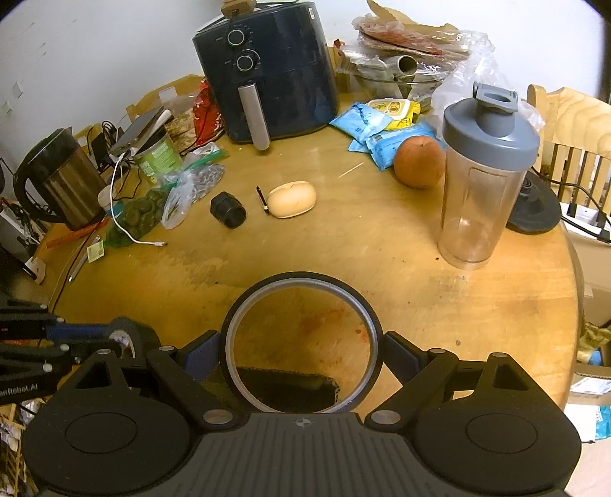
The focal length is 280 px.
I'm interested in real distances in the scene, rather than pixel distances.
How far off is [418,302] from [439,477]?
27.4 cm

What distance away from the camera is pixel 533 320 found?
239mm

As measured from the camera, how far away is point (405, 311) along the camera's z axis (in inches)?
11.42

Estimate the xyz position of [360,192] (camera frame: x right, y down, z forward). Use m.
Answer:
(0.086, -0.111, 0.415)

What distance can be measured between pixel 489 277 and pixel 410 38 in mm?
399

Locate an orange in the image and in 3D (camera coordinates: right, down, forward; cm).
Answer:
[418, 163], at (16.0, -14.3, 35.6)

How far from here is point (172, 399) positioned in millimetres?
65

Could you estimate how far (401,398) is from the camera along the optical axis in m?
0.063

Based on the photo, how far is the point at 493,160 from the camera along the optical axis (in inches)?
6.80

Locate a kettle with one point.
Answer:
[57, 179]

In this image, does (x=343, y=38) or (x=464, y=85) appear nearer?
(x=464, y=85)

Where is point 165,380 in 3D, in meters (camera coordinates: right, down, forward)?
(-0.038, 0.032, 0.069)

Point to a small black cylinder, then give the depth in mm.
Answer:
(227, 210), 400 mm

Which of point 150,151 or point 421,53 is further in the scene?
point 150,151

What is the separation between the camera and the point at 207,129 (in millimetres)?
643

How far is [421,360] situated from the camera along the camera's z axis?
0.098 meters

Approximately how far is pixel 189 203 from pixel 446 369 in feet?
1.641

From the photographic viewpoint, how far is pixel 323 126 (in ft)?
1.820

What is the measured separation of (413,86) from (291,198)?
358mm

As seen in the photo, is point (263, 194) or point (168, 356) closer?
point (168, 356)

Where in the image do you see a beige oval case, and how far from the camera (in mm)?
[291, 199], 384 mm

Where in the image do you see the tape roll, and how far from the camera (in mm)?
(141,332), 170 mm

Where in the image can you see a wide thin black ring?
(301, 276)
